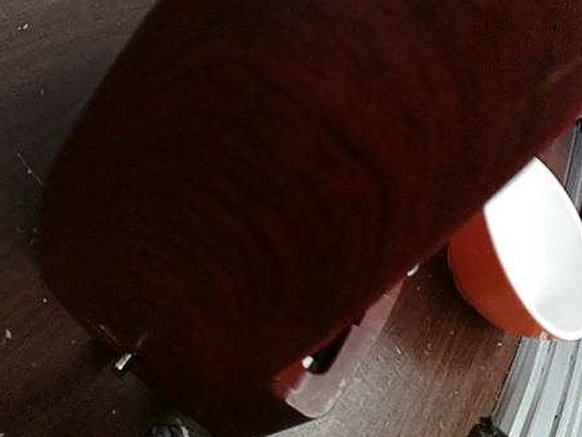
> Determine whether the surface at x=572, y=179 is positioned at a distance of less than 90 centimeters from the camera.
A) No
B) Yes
B) Yes
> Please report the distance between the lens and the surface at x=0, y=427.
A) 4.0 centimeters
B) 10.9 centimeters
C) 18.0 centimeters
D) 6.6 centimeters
B) 10.9 centimeters
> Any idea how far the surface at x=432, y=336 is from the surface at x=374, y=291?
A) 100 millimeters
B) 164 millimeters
B) 164 millimeters
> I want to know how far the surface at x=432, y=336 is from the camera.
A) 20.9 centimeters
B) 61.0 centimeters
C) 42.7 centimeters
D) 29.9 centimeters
A) 20.9 centimeters
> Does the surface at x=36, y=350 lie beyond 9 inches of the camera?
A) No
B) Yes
A) No
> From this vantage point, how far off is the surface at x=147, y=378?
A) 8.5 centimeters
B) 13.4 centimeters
B) 13.4 centimeters
